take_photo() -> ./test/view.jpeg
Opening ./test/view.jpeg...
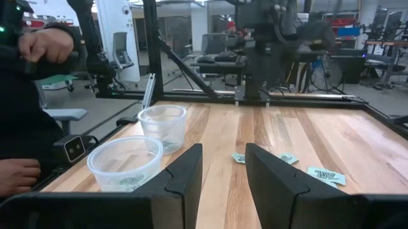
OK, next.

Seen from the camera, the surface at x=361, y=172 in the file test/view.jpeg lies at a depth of 382 millimeters.
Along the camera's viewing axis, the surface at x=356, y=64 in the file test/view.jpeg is 3640 millimeters out.
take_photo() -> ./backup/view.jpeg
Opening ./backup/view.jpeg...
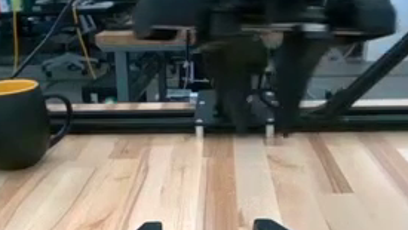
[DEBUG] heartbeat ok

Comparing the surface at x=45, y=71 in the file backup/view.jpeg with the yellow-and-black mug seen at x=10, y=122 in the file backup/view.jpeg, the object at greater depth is the surface at x=45, y=71 in the file backup/view.jpeg.
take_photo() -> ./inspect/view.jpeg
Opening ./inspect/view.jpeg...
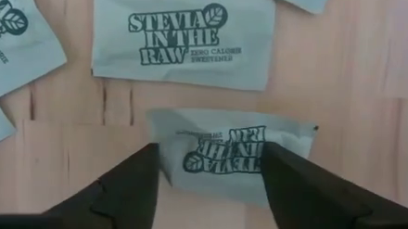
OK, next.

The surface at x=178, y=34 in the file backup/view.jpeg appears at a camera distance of 352 millimeters.
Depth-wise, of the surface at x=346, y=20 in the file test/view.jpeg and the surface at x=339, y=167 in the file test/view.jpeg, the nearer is the surface at x=339, y=167 in the file test/view.jpeg.
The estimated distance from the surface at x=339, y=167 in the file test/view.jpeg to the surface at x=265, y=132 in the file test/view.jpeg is 189 millimeters.
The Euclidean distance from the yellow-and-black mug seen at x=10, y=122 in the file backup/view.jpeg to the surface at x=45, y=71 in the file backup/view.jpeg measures 3437 millimeters.
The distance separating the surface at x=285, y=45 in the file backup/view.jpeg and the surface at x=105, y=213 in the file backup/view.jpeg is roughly 265 millimeters.
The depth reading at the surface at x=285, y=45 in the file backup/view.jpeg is 370 millimeters.
